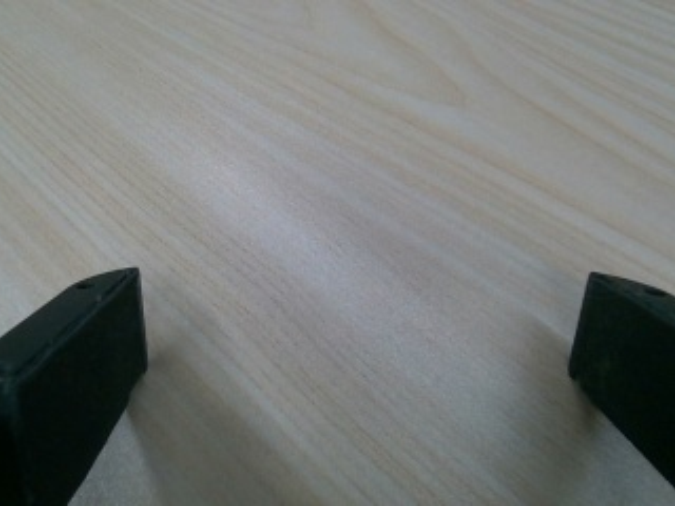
- how far away is the surface at (119,152) from the camera in this shot
- 12.1 cm
- how far away is the surface at (277,270) from the camera in this shot
- 10.8 cm
- how far away is the surface at (441,365) from the camera in this shot
- 10.0 cm
